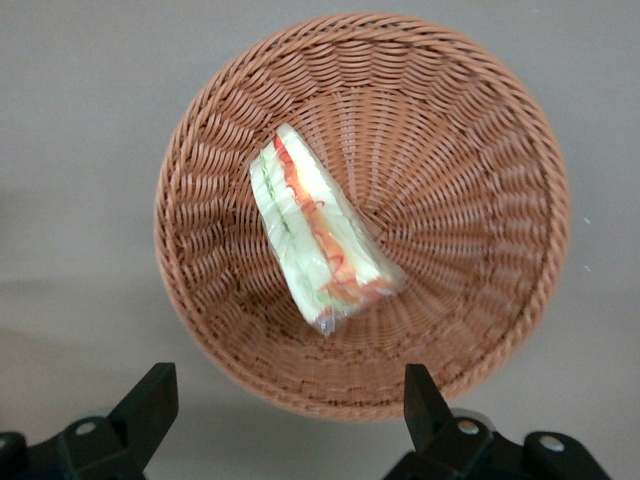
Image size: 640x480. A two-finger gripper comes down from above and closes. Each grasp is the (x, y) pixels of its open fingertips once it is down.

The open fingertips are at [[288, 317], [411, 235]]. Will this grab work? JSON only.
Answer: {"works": true}

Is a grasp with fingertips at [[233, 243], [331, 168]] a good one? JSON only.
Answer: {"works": false, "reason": "slips"}

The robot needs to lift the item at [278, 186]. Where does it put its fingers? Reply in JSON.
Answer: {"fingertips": [[263, 258], [406, 277]]}

